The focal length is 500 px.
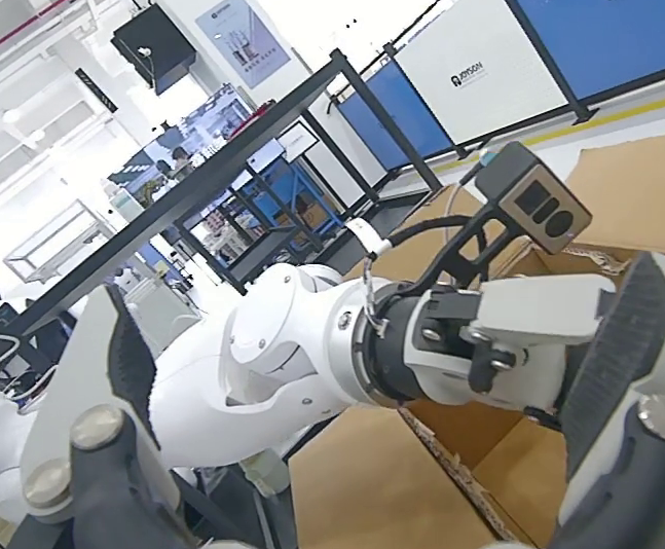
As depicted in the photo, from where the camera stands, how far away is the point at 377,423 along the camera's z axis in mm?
461

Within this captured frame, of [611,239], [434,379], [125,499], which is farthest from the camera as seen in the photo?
[611,239]

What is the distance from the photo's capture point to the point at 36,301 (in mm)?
827

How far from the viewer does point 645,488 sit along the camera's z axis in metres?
0.065

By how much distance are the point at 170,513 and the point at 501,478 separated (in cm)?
50.9

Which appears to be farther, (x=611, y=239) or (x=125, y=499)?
(x=611, y=239)

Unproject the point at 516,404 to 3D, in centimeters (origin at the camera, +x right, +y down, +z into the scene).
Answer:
(8.3, 6.3, 22.8)

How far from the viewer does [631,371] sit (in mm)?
79

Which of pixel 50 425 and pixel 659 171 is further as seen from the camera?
pixel 659 171

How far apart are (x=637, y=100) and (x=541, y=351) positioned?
9.848 feet

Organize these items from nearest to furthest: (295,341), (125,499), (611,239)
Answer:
(125,499)
(295,341)
(611,239)

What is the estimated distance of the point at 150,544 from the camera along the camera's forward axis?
7.0cm

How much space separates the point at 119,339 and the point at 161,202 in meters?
0.833

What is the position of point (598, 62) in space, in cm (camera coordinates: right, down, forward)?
(153.6, -121.0, 266.2)

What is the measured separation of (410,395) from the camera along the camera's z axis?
264 millimetres

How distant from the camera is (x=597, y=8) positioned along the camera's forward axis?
2.429 meters

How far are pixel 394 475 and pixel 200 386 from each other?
0.159 metres

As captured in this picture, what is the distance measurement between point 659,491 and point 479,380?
0.436 feet

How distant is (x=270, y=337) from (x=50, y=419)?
0.231m

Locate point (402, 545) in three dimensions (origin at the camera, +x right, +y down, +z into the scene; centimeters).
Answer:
(4.3, 17.7, 32.9)

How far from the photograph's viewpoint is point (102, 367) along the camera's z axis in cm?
9.6

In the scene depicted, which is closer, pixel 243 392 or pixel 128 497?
pixel 128 497

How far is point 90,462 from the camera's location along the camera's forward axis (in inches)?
3.13
